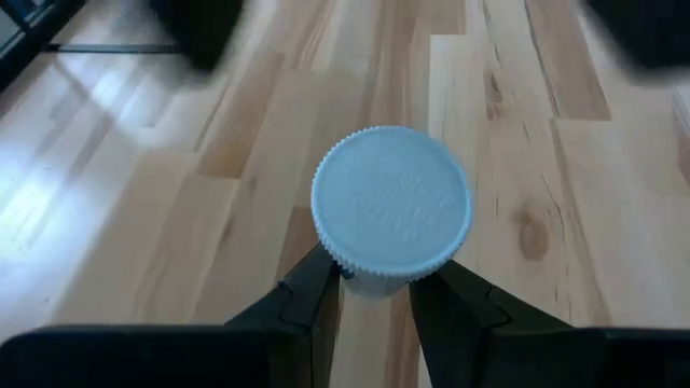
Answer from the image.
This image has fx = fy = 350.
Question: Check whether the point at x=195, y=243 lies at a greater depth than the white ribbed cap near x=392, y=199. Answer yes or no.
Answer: yes

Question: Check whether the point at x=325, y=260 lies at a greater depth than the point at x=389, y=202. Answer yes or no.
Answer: yes

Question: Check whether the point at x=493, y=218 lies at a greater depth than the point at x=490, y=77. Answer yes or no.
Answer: no

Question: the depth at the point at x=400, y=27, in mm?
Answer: roughly 335 millimetres

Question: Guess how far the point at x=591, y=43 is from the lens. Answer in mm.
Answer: roughly 298 millimetres

